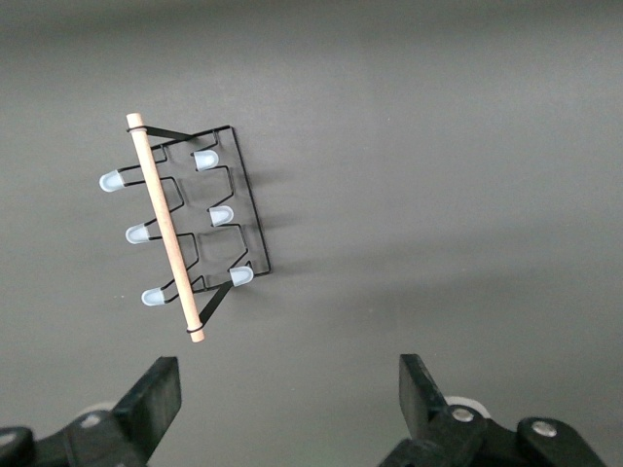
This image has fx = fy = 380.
[INFO] real distance the spot at (412, 36) to the spot at (428, 235): 0.286 m
[INFO] the spot at (163, 322) distance from viewpoint: 0.600 m
[INFO] the spot at (310, 334) range from camera: 0.605 m
[INFO] lens-to-spot at (450, 383) distance: 0.621 m
[INFO] more remote of the spot at (434, 379) and the spot at (412, 36): the spot at (434, 379)
